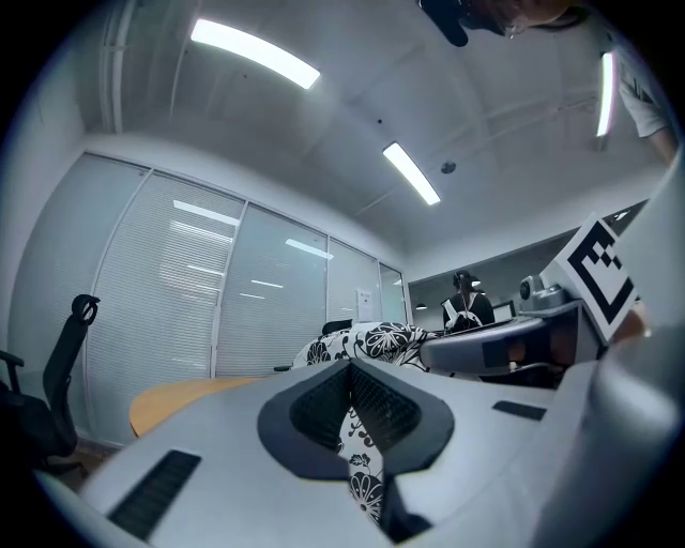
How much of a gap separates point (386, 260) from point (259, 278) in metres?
2.274

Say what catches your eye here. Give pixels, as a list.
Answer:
- flowered fabric (363, 455)

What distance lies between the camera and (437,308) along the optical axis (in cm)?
367.5

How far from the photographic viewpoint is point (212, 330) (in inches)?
39.48

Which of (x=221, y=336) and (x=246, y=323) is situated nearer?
(x=221, y=336)

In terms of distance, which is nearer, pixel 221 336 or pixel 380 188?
pixel 221 336

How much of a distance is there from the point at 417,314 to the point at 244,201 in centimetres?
430.0

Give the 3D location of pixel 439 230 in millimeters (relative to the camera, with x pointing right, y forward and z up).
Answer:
(1987, 2999, 947)

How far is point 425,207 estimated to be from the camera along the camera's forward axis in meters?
2.968

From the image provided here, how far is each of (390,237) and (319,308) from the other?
2.378 metres

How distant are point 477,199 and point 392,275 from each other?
2323 millimetres

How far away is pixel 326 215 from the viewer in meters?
2.224

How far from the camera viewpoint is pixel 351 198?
2.772 meters

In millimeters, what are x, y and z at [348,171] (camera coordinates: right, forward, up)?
(82, 2421, 1748)

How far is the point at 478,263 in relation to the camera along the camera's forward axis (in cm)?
236.4

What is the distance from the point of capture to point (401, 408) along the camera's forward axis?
6.4cm

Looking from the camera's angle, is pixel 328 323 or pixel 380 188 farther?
pixel 380 188

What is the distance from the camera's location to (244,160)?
152.8 centimetres
